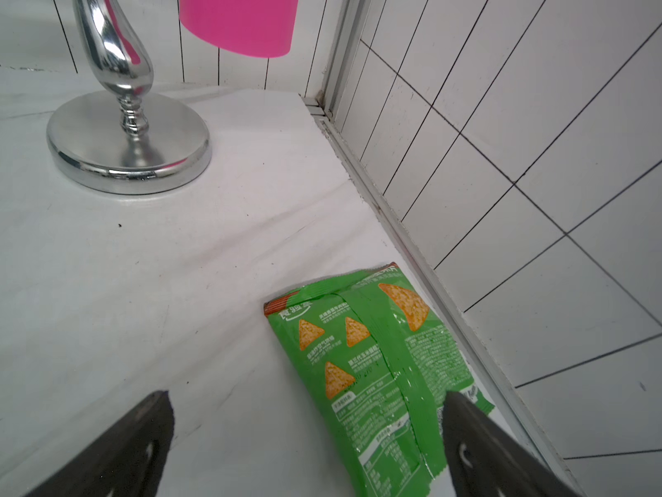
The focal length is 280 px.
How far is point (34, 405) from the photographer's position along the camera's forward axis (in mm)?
142

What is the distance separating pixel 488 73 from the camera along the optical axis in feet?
1.065

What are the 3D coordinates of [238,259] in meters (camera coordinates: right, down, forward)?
(-0.084, 0.009, 0.243)

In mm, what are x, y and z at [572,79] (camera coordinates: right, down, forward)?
(214, -141, 268)

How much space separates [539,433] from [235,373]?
0.946 feet

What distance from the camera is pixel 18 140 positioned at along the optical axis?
0.834 ft

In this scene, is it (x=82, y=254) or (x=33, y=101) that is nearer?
(x=82, y=254)

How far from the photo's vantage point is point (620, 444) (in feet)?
0.862

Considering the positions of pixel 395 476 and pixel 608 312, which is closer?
pixel 395 476

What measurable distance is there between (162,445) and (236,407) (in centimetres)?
9.7

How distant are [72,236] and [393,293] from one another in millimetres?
264

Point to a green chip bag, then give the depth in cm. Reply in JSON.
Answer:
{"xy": [375, 365], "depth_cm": 18.7}

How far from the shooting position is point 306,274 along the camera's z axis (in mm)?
255

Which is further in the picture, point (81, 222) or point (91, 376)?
point (81, 222)

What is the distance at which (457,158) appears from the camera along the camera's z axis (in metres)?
0.367

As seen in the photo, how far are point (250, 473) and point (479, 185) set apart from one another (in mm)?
350

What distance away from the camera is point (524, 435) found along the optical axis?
27.4cm

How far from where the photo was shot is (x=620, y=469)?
259mm
